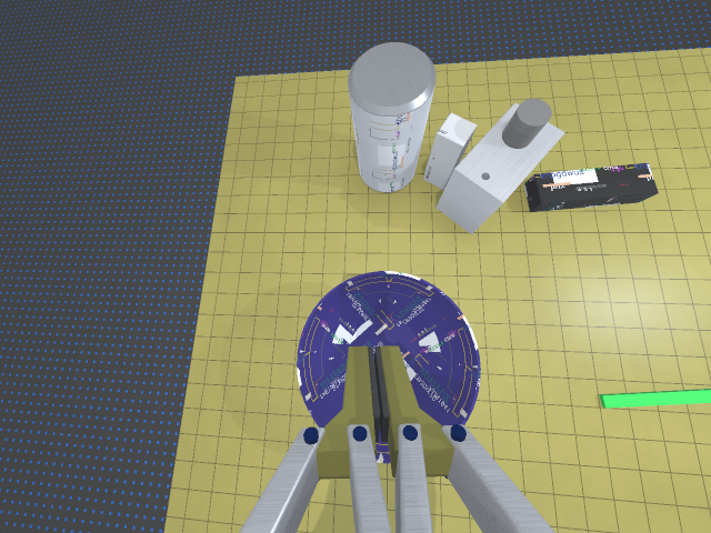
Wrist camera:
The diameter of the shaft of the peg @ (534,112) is 24 millimetres.
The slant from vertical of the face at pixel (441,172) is 0°.
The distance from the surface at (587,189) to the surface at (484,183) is 134 millimetres.
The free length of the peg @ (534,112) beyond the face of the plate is 26 millimetres.
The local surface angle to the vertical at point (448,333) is 33°.
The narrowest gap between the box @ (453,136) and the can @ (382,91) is 11 millimetres.
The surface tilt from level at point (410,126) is 90°.
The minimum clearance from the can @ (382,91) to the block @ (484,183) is 41 millimetres.
